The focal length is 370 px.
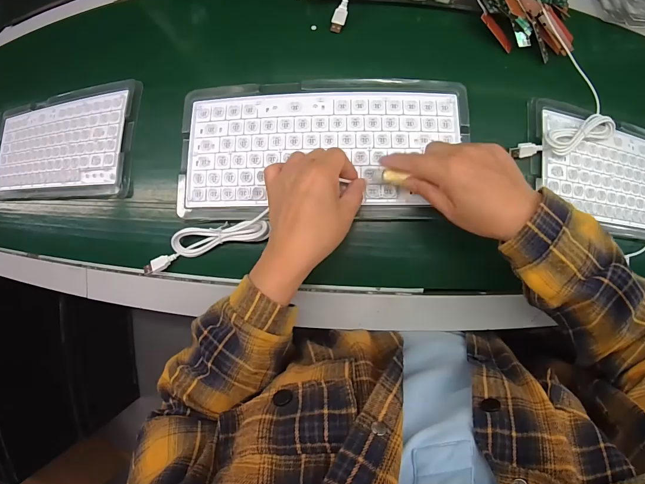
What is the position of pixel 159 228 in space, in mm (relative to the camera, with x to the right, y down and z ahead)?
(-192, -13, 399)

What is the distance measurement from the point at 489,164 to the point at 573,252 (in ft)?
0.329

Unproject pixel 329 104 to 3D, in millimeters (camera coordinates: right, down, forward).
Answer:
(7, -149, 377)

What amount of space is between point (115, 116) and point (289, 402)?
406mm

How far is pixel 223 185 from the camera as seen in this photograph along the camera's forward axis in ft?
1.271

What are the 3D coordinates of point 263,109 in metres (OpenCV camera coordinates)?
(-0.067, -0.146, 0.384)

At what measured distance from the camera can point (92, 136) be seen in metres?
0.406

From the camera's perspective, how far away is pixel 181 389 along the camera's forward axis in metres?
0.301

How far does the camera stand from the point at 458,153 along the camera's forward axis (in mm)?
275

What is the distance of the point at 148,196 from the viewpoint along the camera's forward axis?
420mm

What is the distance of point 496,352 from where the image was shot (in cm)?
32.5

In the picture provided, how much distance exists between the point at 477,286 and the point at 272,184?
0.839 ft

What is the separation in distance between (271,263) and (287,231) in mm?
30

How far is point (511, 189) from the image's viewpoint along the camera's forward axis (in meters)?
0.256

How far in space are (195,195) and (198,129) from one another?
77 mm

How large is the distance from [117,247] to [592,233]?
504 mm

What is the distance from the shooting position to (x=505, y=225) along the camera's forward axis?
10.13 inches

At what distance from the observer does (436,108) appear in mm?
368
